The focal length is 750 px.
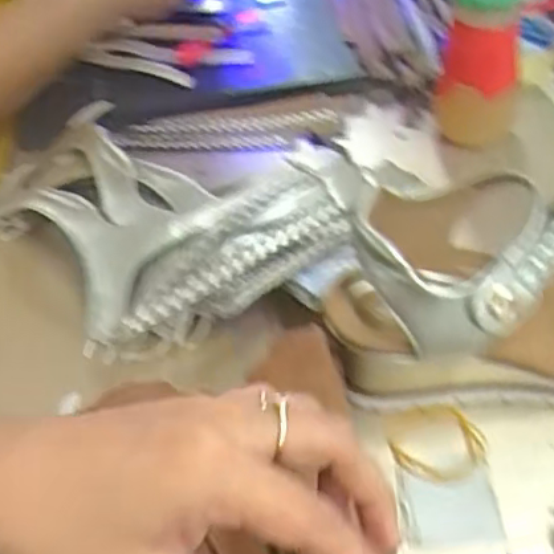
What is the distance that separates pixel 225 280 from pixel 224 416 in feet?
0.710

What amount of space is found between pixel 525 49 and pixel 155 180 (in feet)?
1.261

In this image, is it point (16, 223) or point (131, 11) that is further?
point (131, 11)

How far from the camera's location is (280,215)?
0.480 m

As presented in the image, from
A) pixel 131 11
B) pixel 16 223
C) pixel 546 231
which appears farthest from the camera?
pixel 131 11

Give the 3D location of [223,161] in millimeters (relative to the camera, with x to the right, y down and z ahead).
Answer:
(-44, -96, 614)

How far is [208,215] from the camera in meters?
0.475

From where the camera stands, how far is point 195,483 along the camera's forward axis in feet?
0.696

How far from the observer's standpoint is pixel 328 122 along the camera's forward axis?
626 millimetres

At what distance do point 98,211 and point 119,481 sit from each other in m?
0.322

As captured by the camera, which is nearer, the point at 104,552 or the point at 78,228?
the point at 104,552

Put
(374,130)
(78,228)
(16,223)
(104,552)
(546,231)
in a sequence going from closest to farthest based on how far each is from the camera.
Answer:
(104,552) → (546,231) → (78,228) → (16,223) → (374,130)

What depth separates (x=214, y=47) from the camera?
26.69 inches

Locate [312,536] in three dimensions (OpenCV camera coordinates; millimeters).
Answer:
(10, 76, 219)

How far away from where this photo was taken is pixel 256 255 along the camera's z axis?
0.467m

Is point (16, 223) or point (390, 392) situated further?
point (16, 223)

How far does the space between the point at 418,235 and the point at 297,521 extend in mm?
231

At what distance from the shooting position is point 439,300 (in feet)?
1.181

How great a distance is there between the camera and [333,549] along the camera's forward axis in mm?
219

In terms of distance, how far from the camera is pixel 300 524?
0.218m

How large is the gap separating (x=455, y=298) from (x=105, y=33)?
502 millimetres

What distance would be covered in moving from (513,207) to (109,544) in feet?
0.956

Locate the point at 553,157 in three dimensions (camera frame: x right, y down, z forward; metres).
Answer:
(0.298, -0.129, 0.806)
